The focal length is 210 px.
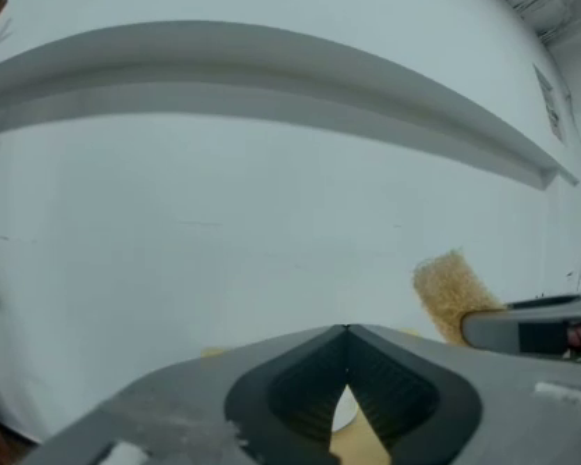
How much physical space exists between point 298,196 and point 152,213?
13.89 inches

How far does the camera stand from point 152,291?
1.580ft

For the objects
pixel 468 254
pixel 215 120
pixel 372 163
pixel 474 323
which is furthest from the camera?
pixel 468 254

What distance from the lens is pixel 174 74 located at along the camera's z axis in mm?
456

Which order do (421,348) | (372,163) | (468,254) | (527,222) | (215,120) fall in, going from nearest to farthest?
(421,348) < (215,120) < (372,163) < (468,254) < (527,222)

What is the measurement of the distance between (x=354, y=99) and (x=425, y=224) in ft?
1.474

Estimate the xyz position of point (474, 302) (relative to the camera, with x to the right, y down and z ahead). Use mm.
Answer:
(134, 57, 117)

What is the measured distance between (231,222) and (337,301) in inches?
13.20

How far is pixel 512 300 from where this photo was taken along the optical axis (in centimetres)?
66.6

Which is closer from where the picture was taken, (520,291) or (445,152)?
(445,152)

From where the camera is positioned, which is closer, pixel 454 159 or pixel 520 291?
pixel 454 159

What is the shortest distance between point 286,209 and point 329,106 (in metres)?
0.313

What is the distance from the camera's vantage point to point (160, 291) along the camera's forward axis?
48.5 centimetres

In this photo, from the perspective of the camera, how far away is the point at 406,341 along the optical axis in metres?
0.075

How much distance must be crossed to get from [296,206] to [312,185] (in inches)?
2.71

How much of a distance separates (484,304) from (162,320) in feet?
2.007

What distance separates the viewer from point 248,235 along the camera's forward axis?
1.676ft

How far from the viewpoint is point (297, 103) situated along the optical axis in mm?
505

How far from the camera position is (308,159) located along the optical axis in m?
0.519

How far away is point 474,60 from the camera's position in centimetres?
42.0

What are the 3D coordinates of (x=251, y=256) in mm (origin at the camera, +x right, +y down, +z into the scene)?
(-94, 58, 514)

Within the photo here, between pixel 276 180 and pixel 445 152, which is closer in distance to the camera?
pixel 276 180

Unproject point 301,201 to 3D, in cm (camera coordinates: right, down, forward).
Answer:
(2.7, -7.8, 52.2)
